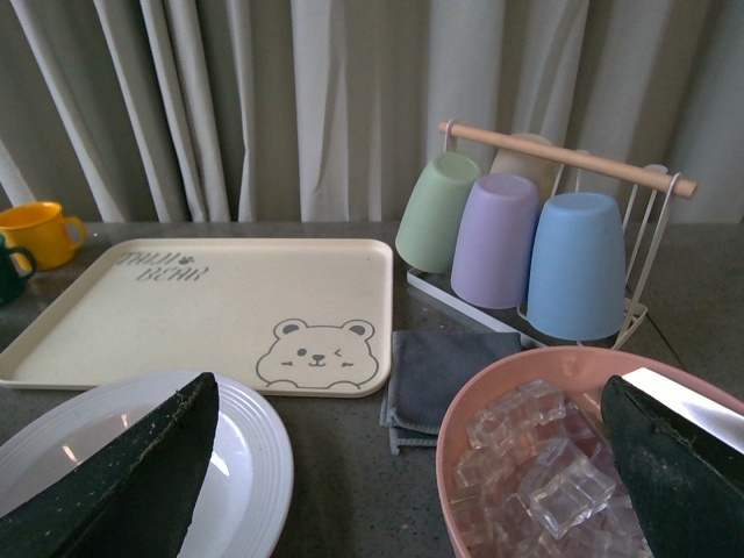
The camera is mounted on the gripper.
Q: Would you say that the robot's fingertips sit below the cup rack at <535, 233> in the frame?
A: yes
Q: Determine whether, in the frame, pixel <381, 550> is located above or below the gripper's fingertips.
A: below
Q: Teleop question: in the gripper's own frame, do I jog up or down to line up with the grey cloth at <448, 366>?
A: down
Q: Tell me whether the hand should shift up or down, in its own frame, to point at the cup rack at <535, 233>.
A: down
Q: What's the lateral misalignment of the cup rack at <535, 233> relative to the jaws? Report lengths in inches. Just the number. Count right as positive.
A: +5.0
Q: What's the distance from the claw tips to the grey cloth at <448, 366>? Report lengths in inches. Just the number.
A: 12.8
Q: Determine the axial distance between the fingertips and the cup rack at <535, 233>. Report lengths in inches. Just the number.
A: 11.1
